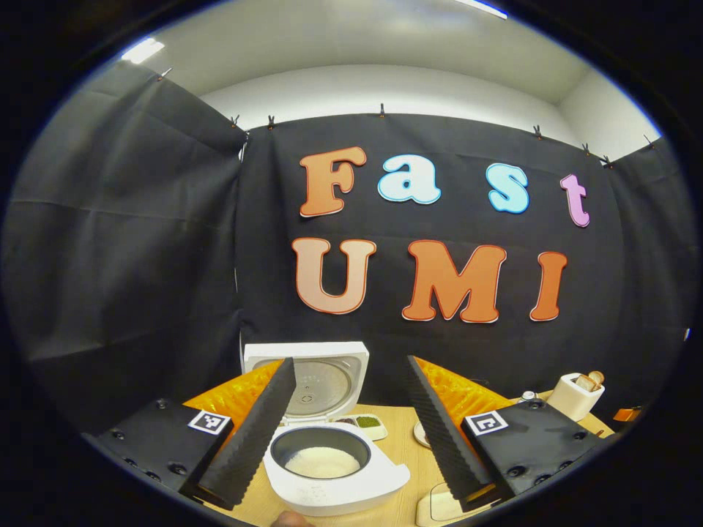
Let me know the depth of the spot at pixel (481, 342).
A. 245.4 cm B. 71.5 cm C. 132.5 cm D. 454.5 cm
B. 71.5 cm
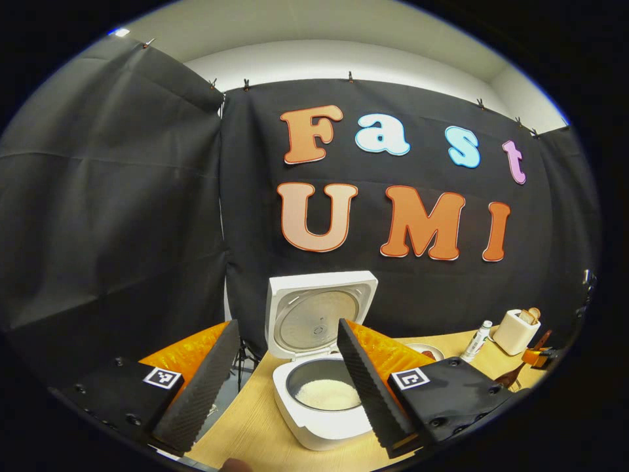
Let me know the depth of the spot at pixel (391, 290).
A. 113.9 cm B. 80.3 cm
B. 80.3 cm
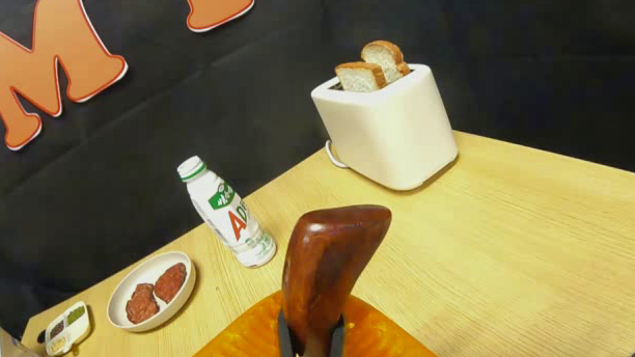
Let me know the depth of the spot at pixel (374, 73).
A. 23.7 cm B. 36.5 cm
B. 36.5 cm
